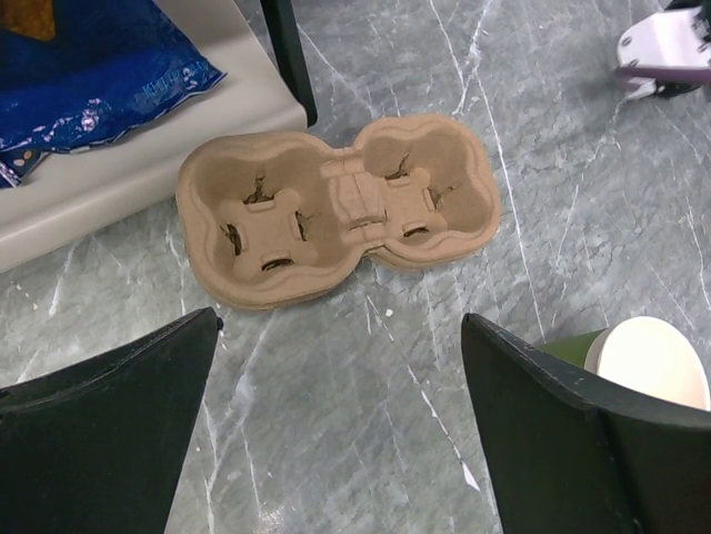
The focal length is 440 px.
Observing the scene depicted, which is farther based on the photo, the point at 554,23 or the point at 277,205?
the point at 554,23

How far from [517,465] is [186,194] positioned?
0.713 ft

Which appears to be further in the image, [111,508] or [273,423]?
[273,423]

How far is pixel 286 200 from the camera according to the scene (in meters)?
0.305

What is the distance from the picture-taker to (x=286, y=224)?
0.302m

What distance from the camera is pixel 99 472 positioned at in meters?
0.083

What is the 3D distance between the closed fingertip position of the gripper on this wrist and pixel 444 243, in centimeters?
16.0

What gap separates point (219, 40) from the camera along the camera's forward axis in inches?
12.71

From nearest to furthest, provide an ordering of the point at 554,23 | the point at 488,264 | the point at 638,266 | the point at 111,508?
the point at 111,508, the point at 488,264, the point at 638,266, the point at 554,23

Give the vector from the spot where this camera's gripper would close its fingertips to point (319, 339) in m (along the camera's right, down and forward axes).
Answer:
(-0.020, 0.034, 0.172)

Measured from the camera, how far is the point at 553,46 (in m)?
0.469

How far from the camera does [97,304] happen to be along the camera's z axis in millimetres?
283

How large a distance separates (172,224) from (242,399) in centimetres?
13.3

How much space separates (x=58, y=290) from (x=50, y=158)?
0.084 m

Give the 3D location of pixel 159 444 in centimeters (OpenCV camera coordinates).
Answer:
(-4.8, 4.3, 10.7)

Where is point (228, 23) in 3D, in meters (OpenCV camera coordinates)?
(-0.096, -0.187, 0.328)

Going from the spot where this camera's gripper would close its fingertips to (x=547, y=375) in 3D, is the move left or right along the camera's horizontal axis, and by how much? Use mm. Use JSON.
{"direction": "right", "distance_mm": 46}

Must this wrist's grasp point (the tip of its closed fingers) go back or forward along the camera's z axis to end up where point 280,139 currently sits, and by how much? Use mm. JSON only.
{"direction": "forward", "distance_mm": 123}

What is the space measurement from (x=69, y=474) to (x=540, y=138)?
0.460 metres

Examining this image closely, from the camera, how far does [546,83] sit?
45.2 centimetres

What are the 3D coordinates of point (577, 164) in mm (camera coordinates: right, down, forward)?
(227, -107, 439)

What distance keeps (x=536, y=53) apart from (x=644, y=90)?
5.11 inches

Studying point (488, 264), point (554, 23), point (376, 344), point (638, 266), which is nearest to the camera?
point (376, 344)

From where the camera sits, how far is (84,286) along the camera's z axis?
11.16 inches

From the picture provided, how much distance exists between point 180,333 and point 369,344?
0.224 metres

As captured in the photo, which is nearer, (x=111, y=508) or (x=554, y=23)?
(x=111, y=508)

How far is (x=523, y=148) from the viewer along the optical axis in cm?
42.2
